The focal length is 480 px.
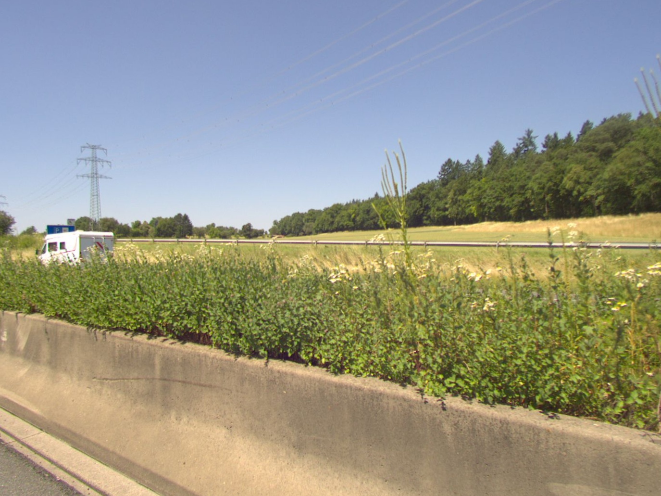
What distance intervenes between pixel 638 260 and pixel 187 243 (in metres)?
32.7

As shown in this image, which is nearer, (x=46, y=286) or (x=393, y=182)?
(x=393, y=182)

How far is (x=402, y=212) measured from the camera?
123 inches

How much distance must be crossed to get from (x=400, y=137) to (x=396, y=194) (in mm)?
347

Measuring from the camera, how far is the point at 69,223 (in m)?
47.5

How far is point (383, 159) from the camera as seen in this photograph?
304cm

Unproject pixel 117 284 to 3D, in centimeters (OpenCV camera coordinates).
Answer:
(-177, 29, 384)

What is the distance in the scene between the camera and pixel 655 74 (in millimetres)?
2644

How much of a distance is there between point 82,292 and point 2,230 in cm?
7486

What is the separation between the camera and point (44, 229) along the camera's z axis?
4559 centimetres

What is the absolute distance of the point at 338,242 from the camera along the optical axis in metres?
32.0

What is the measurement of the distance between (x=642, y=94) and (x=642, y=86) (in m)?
0.04

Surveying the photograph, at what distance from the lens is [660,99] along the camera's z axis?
2.62 metres

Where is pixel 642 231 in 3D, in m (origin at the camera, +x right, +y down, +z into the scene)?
(44.02, -2.32, 72.68)

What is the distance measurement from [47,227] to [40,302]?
48.6m

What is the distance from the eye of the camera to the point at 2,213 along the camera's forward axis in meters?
64.6

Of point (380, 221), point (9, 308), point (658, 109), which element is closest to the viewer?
point (658, 109)

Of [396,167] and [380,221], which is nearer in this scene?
[396,167]

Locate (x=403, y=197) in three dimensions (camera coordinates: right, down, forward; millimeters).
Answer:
(457, -319, 3124)

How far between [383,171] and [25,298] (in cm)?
339

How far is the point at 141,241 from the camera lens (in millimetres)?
46272

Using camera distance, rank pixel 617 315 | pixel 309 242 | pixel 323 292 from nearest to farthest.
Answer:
pixel 617 315 → pixel 323 292 → pixel 309 242

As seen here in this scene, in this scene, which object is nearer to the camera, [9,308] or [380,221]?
[380,221]
